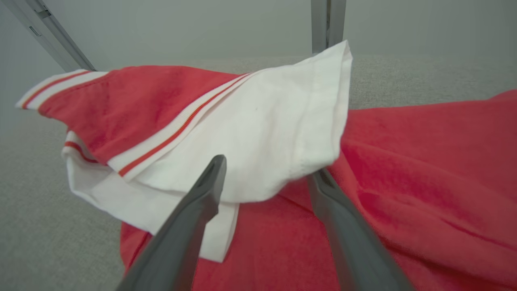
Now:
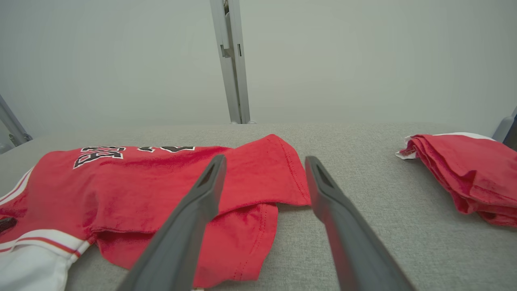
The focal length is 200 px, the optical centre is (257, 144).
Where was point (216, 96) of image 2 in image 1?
[296, 14]
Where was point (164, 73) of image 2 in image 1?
out of view
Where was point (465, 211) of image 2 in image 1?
out of view
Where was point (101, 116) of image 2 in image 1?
[158, 48]
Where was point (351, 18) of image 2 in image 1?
out of view
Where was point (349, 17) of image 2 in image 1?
out of view
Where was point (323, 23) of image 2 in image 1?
out of view
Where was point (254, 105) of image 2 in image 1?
[352, 27]
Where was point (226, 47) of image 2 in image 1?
out of view
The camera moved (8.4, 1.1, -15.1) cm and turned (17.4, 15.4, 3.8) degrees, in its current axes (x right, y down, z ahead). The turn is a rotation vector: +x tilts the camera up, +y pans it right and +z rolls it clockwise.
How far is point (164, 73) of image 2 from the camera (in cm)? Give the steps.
Same point in image 1: out of view, so can't triangulate
Depth ≈ 68.6 cm
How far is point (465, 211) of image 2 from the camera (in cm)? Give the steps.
Same point in image 1: out of view, so can't triangulate
Depth ≈ 18.9 cm
